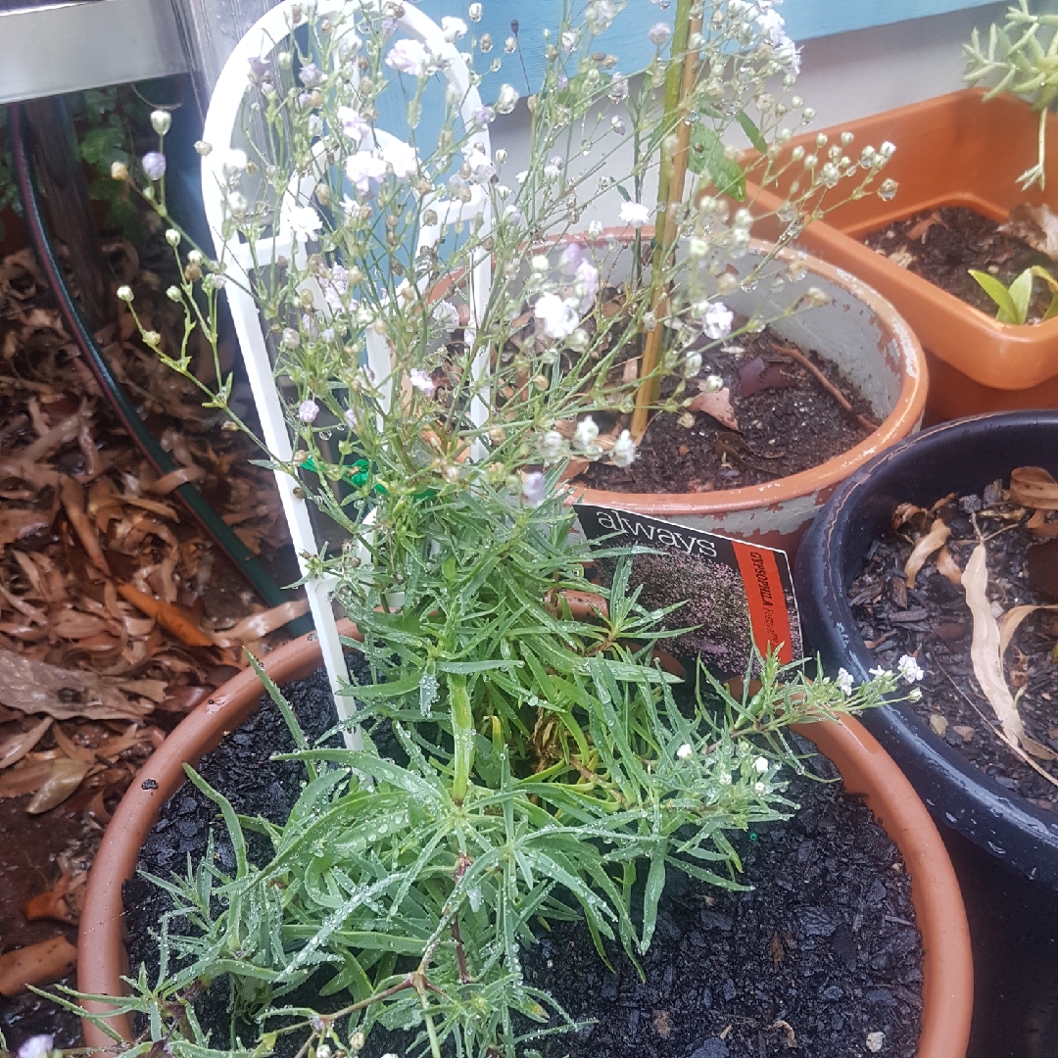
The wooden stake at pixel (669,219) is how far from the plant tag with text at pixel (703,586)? They're about 21.1 centimeters apart.
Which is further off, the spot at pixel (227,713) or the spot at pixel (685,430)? The spot at pixel (685,430), it's more distant.
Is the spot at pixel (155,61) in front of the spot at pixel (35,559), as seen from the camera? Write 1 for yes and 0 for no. 1
